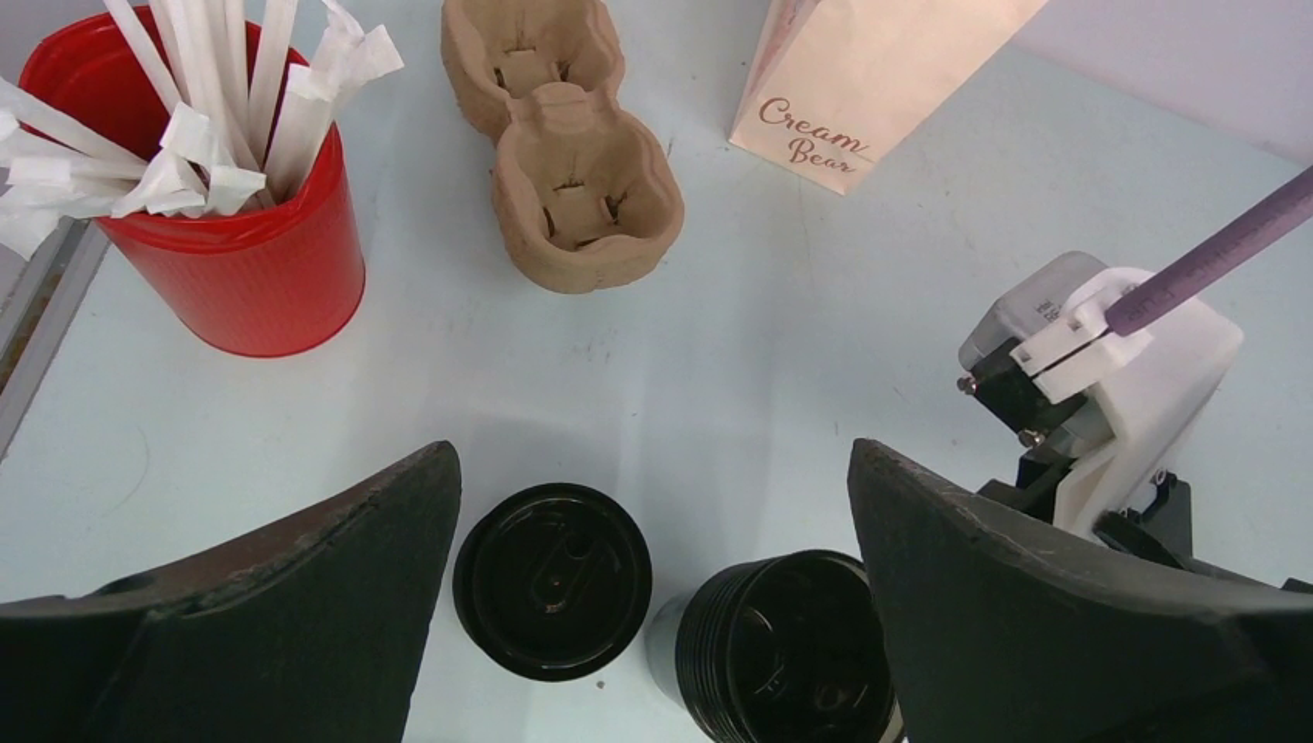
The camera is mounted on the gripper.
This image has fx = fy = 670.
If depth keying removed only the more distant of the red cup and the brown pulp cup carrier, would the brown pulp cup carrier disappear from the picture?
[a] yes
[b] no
a

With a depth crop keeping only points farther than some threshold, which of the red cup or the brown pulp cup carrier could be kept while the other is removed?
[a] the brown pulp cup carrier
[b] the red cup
a

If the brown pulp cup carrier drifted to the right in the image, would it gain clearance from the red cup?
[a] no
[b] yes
b

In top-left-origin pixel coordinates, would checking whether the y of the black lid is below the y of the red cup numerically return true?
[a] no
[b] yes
a

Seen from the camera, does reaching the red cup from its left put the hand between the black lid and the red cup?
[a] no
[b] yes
a

